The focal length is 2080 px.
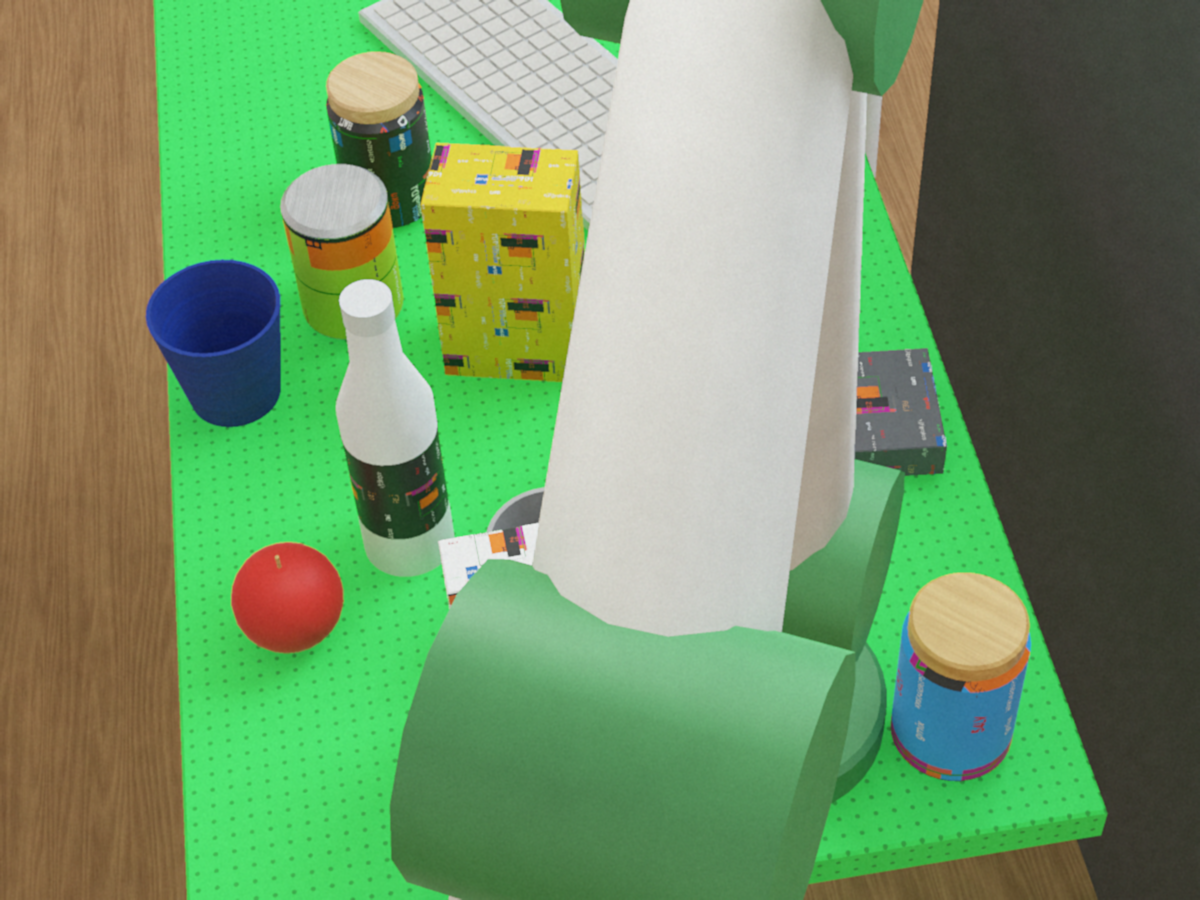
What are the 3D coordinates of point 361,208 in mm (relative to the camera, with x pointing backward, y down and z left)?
(-1429, -166, 164)

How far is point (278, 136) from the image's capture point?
1646mm

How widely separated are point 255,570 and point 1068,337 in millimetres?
760

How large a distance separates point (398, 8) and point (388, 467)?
581 mm

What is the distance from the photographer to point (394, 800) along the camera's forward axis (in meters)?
0.63

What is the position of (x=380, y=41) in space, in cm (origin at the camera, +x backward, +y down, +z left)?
(-171.7, -33.8, 18.2)

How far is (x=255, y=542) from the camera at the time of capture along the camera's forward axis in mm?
1385

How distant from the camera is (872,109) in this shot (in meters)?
2.20

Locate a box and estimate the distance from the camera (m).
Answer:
(899,412), 1.396 m

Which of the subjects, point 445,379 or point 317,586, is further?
point 445,379

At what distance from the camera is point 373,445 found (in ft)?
4.13

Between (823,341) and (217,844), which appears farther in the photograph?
(217,844)

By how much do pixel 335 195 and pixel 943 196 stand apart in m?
0.81

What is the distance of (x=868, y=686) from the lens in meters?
1.25

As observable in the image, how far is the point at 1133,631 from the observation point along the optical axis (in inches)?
65.65

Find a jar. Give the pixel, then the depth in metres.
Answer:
(960,676), 1.161 metres

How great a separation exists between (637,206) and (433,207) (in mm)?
676

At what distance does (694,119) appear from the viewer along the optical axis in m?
0.69

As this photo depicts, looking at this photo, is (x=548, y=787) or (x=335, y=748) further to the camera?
(x=335, y=748)
